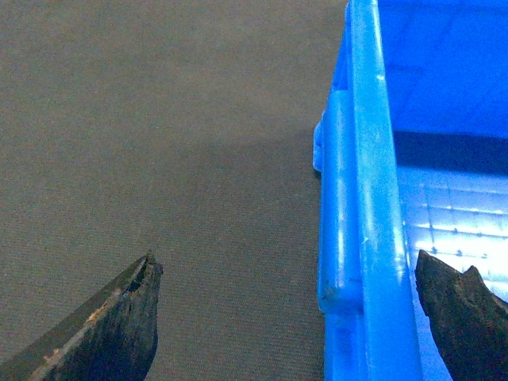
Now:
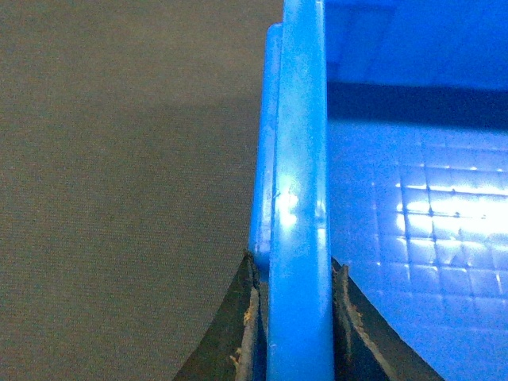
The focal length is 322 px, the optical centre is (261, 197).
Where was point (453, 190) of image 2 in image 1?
[480, 233]
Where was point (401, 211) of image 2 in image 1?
[431, 250]
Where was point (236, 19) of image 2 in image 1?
[273, 67]
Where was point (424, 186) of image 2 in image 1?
[452, 228]
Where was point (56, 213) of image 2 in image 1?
[109, 239]
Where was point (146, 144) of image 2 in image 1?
[191, 178]
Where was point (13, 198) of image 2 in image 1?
[71, 223]
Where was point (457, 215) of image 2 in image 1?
[485, 256]
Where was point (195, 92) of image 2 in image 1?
[236, 132]
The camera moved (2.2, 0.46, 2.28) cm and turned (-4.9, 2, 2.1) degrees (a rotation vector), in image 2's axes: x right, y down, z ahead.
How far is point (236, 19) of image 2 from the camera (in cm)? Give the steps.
Same point in image 1: (273, 67)
Lens distortion: small
Corrected for the turn = (273, 67) rotated by (4.9, -2, -2.1) degrees = (257, 34)
Disparity in x = 257 - 236 = 21 px
Pixels from centre = 257 - 261 = -4 px
Depth = (focal length * move right - pixels from centre * move ahead) / disparity = (322 * 2.2 - (-4) * 2.28) / 21 = (708.4 - (-9.12)) / 21 = 717.52 / 21 = 34.2 cm
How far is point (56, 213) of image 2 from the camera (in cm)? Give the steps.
Same point in image 1: (109, 239)
Lens distortion: small
Corrected for the turn = (109, 239) rotated by (4.9, -2, -2.1) degrees = (98, 217)
Disparity in x = 98 - 56 = 42 px
Pixels from centre = 98 - 261 = -163 px
Depth = (focal length * move right - pixels from centre * move ahead) / disparity = (322 * 2.2 - (-163) * 2.28) / 42 = (708.4 - (-371.64)) / 42 = 1080.04 / 42 = 25.7 cm
